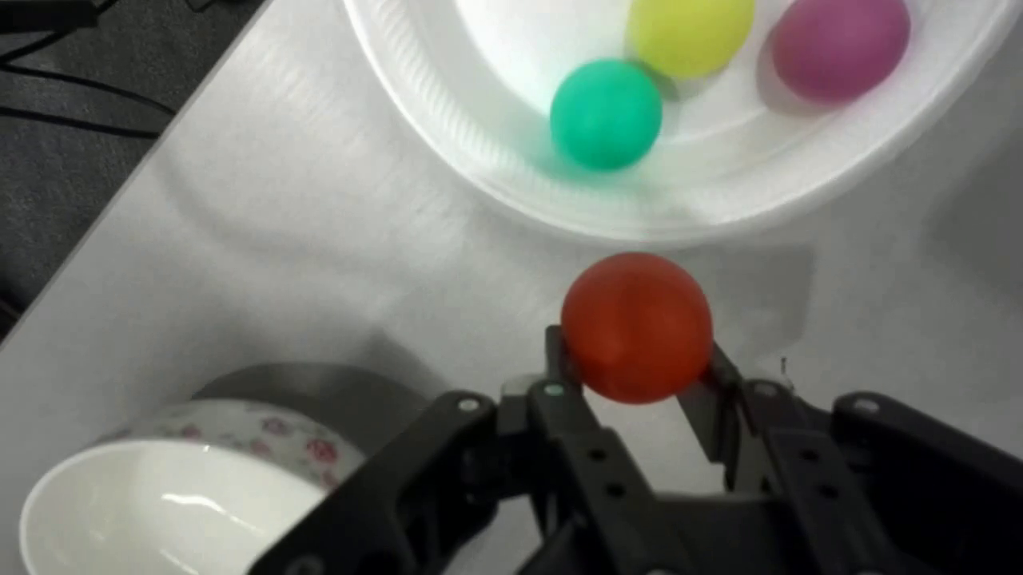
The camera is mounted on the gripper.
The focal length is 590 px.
<question>Quick check: width of the green ball near column 605, row 115 (mm)?</question>
<answer>39 mm.</answer>
<question>Which is nearer to us in this shot, the red ball near column 638, row 327 or the yellow ball near column 691, row 37?</question>
<answer>The red ball.</answer>
<question>What's the camera's distance to the green ball near column 605, row 115 (mm)?</question>
<answer>195 mm.</answer>
